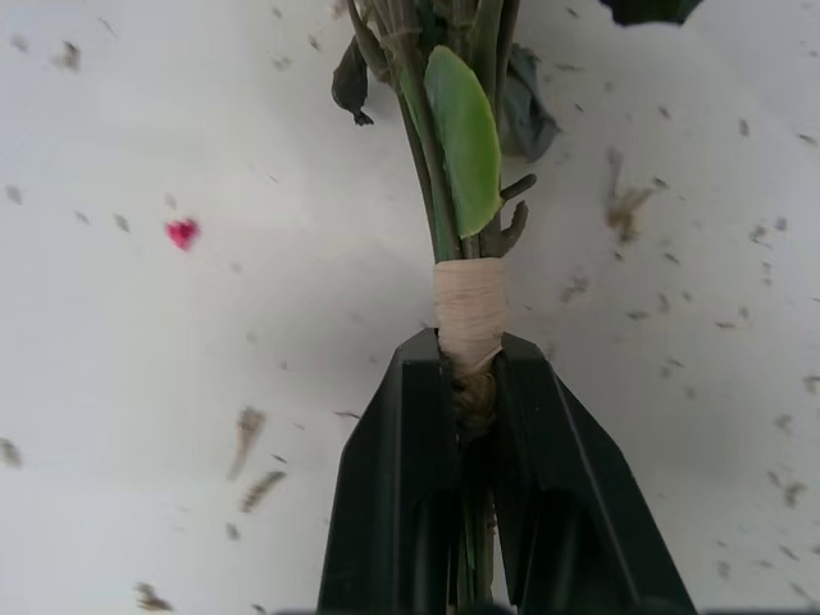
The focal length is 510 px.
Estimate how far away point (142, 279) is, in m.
0.12
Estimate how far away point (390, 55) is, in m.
0.09
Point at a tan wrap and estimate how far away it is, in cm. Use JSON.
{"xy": [468, 309], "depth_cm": 8.3}
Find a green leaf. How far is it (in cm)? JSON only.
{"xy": [461, 135], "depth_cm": 8.0}
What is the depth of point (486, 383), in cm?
8.3
